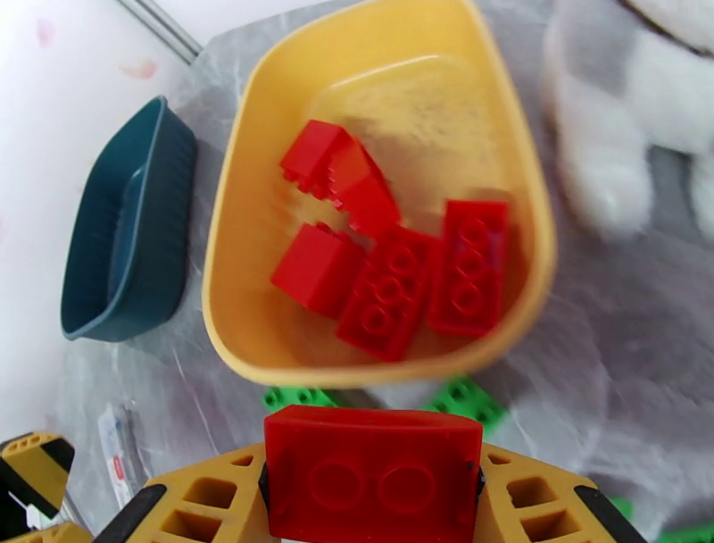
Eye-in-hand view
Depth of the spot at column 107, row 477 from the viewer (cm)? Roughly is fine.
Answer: About 27 centimeters from the camera.
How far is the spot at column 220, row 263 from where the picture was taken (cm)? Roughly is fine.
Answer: It's roughly 19 centimeters from the lens.
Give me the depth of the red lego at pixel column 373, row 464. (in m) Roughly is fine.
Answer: I'd say 0.07 meters.
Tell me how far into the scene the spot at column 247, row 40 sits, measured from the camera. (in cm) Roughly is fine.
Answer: I'd say 40 centimeters.
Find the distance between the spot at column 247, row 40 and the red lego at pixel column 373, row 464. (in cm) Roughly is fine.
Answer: Around 50 centimeters.
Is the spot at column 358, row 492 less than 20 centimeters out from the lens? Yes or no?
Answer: Yes.
